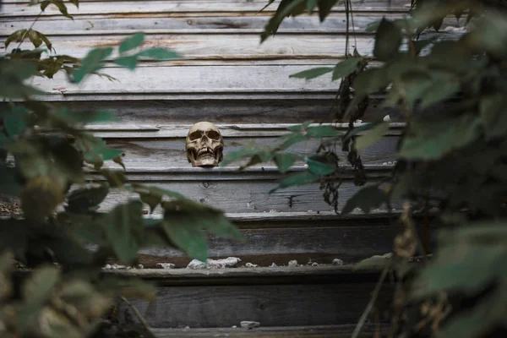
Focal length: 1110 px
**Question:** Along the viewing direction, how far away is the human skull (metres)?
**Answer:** 4.51 m.

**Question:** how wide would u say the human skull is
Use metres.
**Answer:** 0.16 m.

